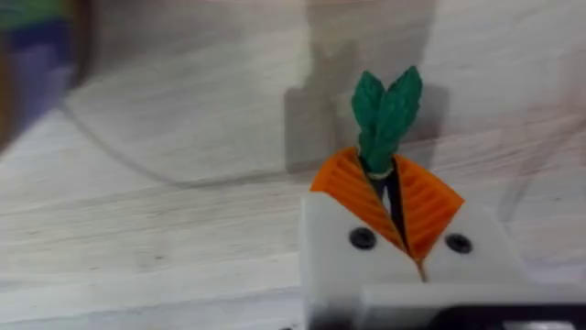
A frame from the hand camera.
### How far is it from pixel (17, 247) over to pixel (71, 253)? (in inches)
1.9 inches.

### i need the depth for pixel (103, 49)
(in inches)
8.5 inches.

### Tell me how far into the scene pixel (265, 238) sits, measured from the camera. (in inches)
11.2 inches.

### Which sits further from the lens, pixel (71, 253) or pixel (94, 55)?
Pixel (71, 253).

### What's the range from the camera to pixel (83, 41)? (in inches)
8.3 inches.

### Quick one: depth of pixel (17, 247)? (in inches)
11.6 inches.

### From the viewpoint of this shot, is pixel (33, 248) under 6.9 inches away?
No.

